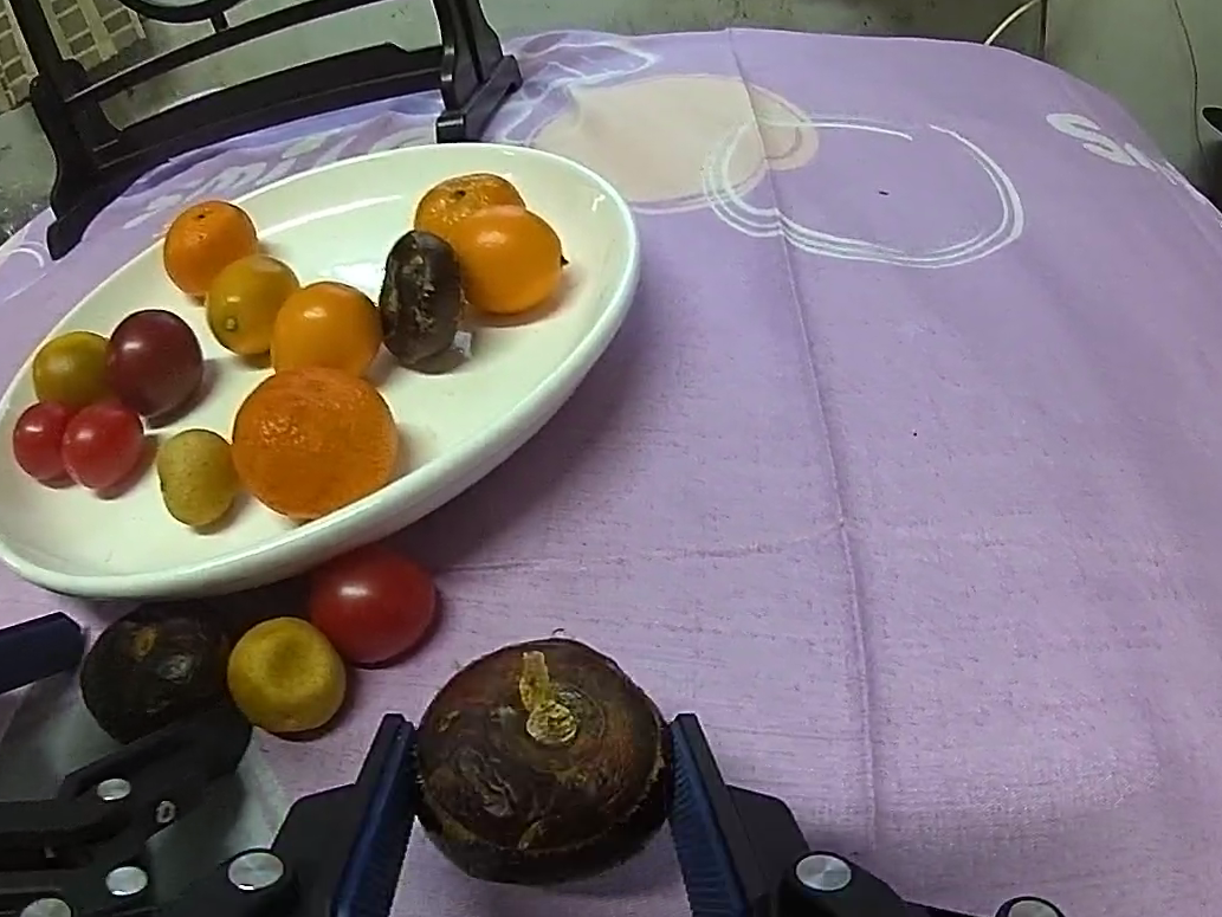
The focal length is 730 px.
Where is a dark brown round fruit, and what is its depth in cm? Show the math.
Pixel: (542, 776)
Edges: (418, 761), (666, 761)
Size in pixels = 666 - 418 = 248 px
Actual size ≈ 3.9 cm
Distance = focal length * actual size / size in pixels = 730 * 3.9 / 248 = 11.5 cm
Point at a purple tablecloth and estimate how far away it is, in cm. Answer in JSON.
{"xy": [954, 502], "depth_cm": 16.8}
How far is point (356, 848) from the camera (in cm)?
8.4
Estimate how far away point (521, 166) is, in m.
0.27
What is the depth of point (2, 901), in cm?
8.3
